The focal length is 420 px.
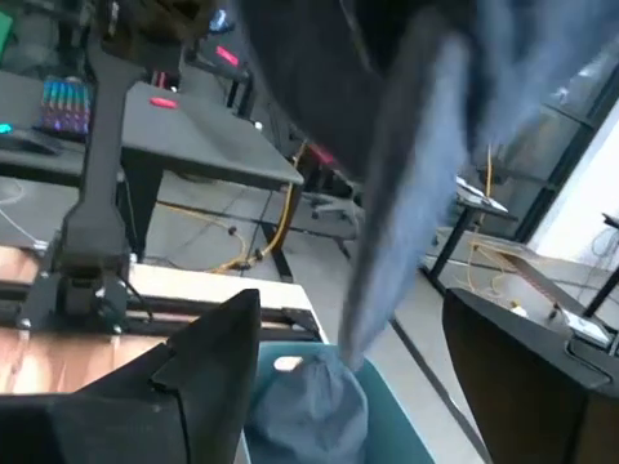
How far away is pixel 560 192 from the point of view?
511.1 cm

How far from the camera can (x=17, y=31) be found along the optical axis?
3.101m

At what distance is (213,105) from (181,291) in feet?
3.092

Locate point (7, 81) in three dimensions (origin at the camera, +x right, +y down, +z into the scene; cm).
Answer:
(-83.2, -41.3, 115.8)

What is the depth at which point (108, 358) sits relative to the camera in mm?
556

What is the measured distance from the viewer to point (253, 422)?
0.457 m

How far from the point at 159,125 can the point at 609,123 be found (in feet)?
17.670

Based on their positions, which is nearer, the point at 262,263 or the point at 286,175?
the point at 286,175

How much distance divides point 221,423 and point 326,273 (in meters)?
2.828

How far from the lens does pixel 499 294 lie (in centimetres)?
373.5

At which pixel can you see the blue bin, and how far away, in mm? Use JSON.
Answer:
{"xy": [312, 400], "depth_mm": 467}

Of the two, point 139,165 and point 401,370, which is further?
point 401,370

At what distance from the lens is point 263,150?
1222mm

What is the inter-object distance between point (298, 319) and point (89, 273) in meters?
0.350

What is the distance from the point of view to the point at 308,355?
51.2 centimetres

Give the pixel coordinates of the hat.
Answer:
[417,168]

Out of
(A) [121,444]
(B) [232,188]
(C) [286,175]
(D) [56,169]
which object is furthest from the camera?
(B) [232,188]

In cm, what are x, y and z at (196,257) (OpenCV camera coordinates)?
(-64.6, 14.4, 241.4)

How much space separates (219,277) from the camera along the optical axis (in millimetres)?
814
